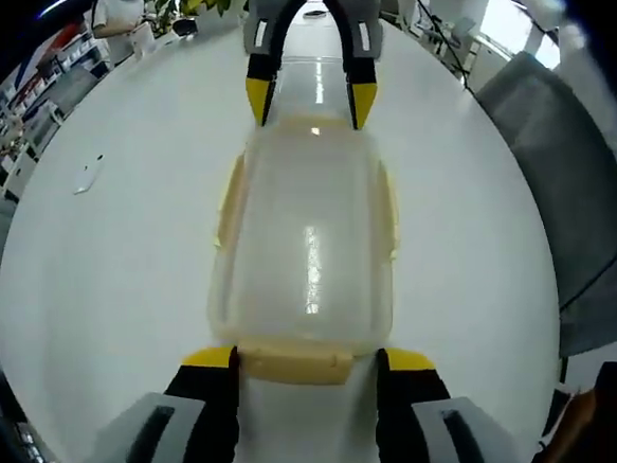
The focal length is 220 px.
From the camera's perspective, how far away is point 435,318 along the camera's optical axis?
0.13 metres

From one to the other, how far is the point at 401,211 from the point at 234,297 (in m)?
0.14

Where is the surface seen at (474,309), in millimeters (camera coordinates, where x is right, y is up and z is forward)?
(129, -58, 130)

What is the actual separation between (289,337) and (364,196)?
11.0 cm

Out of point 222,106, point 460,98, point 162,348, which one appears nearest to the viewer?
point 162,348

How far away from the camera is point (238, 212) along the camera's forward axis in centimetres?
15.4

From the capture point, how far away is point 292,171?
0.17m

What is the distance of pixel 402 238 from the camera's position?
6.10 inches

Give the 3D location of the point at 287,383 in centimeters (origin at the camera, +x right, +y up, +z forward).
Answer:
(-1.3, -9.0, 11.2)

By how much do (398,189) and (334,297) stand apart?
0.343 feet

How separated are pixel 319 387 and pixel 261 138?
202 mm

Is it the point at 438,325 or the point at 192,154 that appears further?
the point at 192,154

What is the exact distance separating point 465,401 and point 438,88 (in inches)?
15.96

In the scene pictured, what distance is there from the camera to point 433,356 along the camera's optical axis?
118 mm

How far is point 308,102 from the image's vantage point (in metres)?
0.23

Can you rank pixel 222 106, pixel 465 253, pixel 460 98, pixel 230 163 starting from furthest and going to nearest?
pixel 460 98 → pixel 222 106 → pixel 230 163 → pixel 465 253

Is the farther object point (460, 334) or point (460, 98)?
point (460, 98)

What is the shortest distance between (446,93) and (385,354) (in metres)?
0.38

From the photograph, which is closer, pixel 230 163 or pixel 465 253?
pixel 465 253

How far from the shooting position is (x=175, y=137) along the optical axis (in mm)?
209

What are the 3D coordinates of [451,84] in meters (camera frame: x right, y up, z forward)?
(0.265, 0.282, 0.287)

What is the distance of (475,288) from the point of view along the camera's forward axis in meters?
0.14

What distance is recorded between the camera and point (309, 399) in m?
0.11
